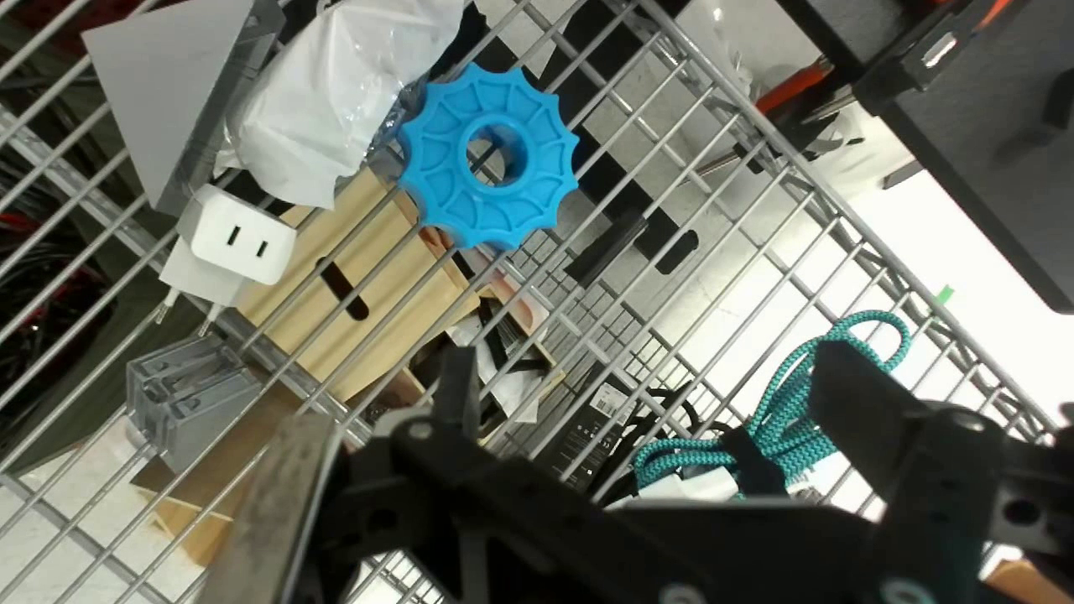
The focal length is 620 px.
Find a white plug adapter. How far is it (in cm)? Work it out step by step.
Pixel: (243, 238)
Opposite edges: (220, 268), (252, 205)
Span in pixels = sqrt((252 - 220)^2 + (268 - 205)^2) = 71 px
Real span: about 3.0 cm
Depth = focal length * real span / span in pixels = 620 * 3.0 / 71 = 26.2 cm
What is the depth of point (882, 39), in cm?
30.9
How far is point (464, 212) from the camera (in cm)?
27.7
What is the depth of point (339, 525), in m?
0.09
